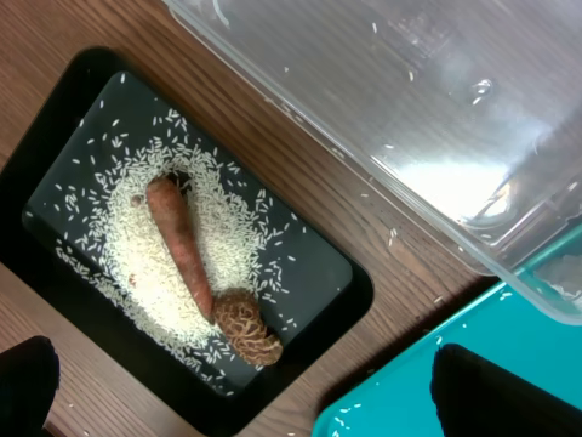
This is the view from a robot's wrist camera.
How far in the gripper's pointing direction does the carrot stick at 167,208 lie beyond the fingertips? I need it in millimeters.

200 mm

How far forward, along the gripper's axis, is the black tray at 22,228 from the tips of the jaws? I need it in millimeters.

236 mm

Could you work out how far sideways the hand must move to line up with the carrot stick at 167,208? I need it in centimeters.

left: 5.9 cm

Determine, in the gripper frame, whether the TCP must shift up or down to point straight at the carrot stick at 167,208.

down

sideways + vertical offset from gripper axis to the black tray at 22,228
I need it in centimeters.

left: 19.7 cm; down: 8.7 cm

